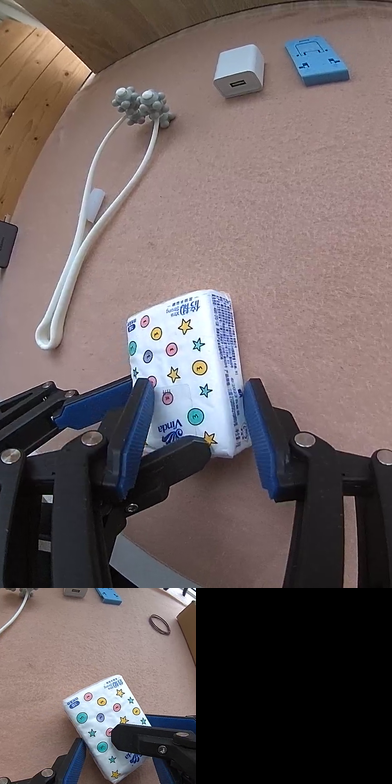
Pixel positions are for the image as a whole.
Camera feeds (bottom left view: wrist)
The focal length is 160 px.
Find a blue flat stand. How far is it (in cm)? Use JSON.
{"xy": [106, 591], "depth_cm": 23.0}
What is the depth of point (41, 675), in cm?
13.9
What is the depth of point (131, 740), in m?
0.097
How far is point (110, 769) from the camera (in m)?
0.106
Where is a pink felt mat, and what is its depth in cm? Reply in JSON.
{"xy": [28, 678], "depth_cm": 13.2}
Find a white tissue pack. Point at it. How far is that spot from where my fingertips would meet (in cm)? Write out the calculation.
Where the fingertips would meet: at (119, 740), depth ≈ 13.1 cm
White tissue pack: at (100, 709), depth ≈ 11.3 cm
Ahead = object depth - fingertip depth = 11.3 - 13.1 = -1.8 cm
Right of the fingertips ≈ -1.3 cm
Down from the fingertips ≈ -2.7 cm
Straight-line distance = √(ahead² + right² + down²) = √((-1.8)² + (-1.3)² + (-2.7)²) = 3.5 cm
